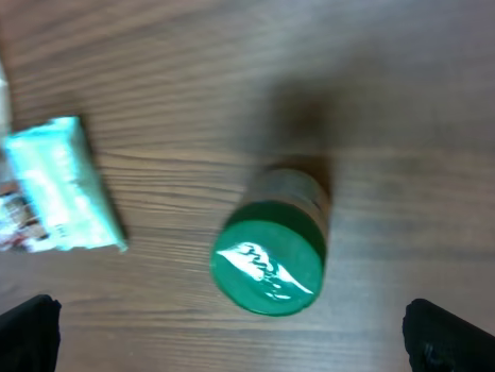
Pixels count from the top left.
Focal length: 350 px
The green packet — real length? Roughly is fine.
roughly 0.12 m
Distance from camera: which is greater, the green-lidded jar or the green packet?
the green packet
